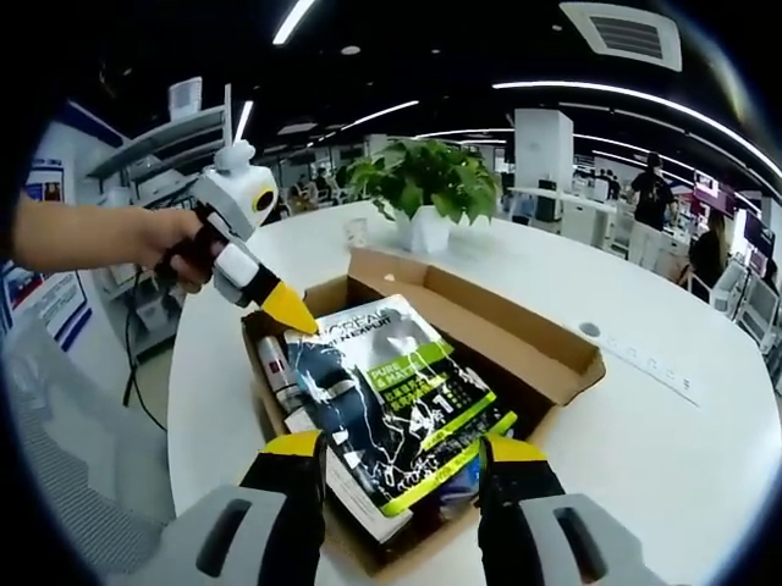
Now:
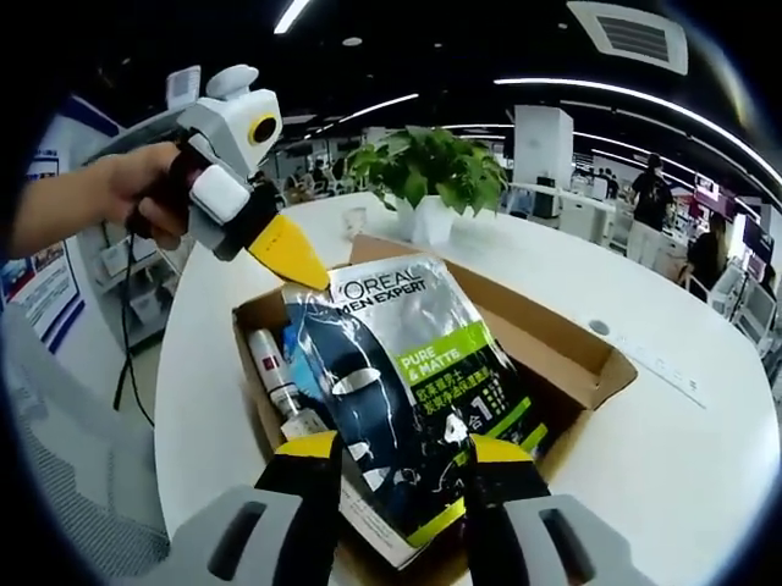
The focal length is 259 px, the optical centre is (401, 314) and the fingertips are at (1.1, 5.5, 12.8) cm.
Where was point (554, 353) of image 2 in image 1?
[540, 355]
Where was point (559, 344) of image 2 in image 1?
[546, 347]
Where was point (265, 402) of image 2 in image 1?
[271, 400]
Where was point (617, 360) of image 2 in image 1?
[596, 360]
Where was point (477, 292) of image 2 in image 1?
[467, 298]
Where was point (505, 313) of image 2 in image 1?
[493, 318]
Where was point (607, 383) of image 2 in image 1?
[583, 381]
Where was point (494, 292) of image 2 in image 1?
[483, 298]
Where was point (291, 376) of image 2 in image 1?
[295, 378]
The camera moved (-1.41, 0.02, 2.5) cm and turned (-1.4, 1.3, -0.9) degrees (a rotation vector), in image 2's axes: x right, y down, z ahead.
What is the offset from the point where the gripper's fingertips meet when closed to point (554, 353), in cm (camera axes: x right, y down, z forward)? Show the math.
In image 1: (540, 355)
Lens distortion: too large to triangulate
Depth by eye ≈ 25.9 cm
Right of the camera ≈ 17.6 cm
Down from the camera ≈ 4.5 cm
From the fingertips = (right, down, depth) - fingertips = (17.6, 4.5, 25.9) - (1.1, 5.5, 12.8) = (16.5, -1.0, 13.1) cm
Between the fingers? no
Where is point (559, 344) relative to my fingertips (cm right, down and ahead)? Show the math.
In image 1: (546, 347)
Lens distortion: too large to triangulate
Depth by eye ≈ 26.5 cm
Right of the camera ≈ 18.7 cm
Down from the camera ≈ 3.6 cm
From the fingertips = (right, down, depth) - fingertips = (18.7, 3.6, 26.5) - (1.1, 5.5, 12.8) = (17.6, -1.9, 13.7) cm
Between the fingers? no
